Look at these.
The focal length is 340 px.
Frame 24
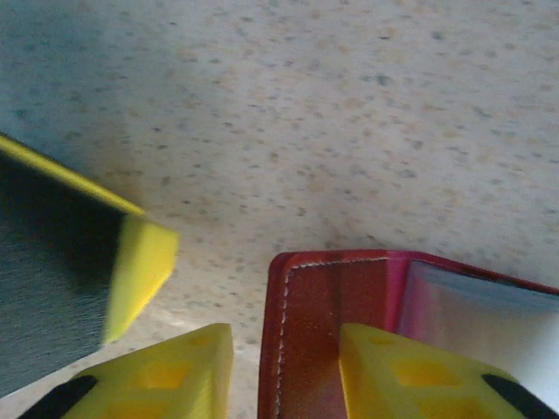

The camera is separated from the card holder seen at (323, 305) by 104 mm.
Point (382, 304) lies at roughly 123 mm from the camera.
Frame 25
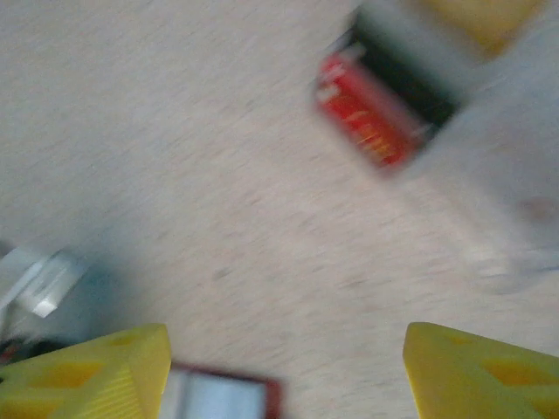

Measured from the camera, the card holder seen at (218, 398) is 252 mm away.
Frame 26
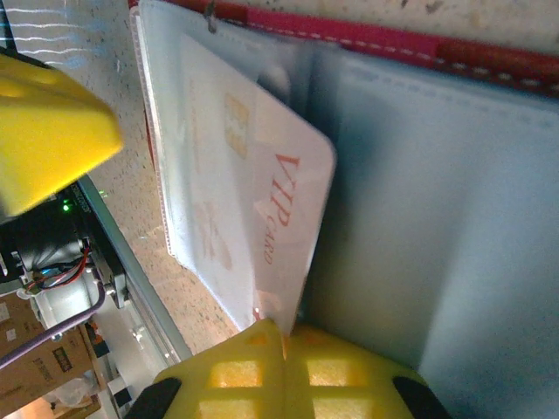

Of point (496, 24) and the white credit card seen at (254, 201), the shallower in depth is point (496, 24).
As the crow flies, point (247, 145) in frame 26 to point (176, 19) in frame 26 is 38 mm.
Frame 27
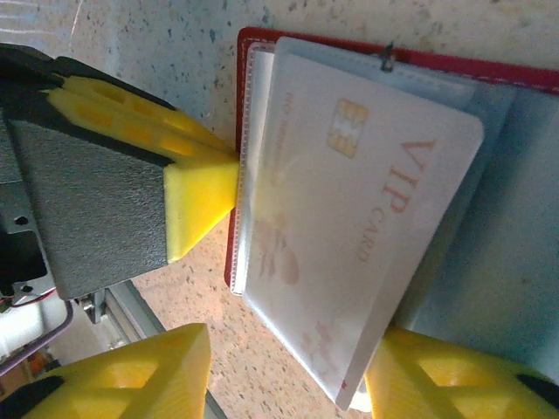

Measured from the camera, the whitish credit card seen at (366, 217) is 78 mm away.
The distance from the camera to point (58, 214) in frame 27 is 88 mm.
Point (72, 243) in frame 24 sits 75 mm from the camera.
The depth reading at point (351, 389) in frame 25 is 242 mm.
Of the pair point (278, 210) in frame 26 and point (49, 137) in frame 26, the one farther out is point (49, 137) in frame 26.
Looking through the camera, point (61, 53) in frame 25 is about 368 mm away.
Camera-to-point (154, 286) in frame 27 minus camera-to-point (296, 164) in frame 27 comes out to 134 mm.
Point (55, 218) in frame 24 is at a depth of 72 mm.
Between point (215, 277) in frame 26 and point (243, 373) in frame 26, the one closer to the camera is point (243, 373) in frame 26.
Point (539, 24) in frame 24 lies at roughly 127 mm from the camera.
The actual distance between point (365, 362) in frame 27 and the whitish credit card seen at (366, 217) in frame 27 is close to 39 mm.
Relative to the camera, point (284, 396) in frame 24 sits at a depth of 93 mm.
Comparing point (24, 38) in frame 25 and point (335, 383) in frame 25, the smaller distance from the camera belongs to point (335, 383) in frame 25.
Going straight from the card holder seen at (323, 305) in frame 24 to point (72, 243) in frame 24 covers 69 mm.
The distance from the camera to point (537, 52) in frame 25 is 255 mm.
